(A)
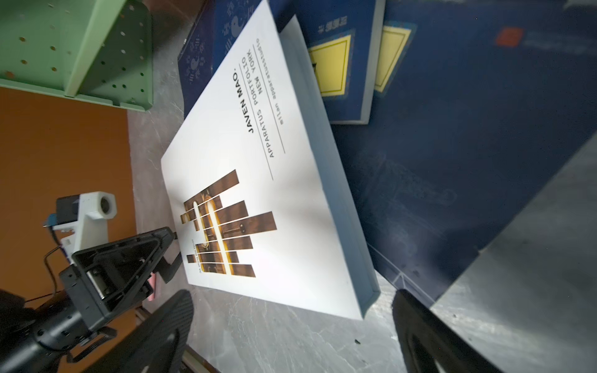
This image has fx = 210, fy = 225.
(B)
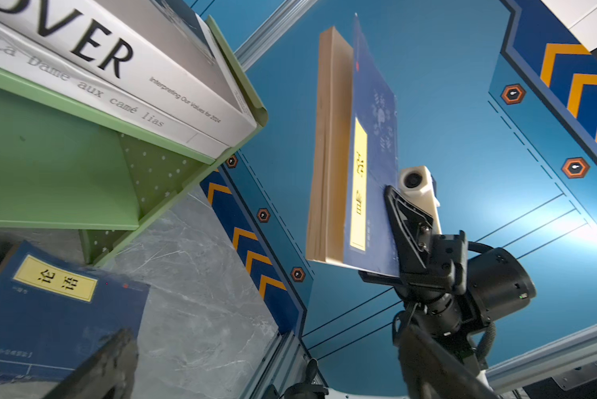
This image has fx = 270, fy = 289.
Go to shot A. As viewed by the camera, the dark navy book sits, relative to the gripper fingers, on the right.
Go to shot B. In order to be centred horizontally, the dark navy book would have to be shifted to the right.
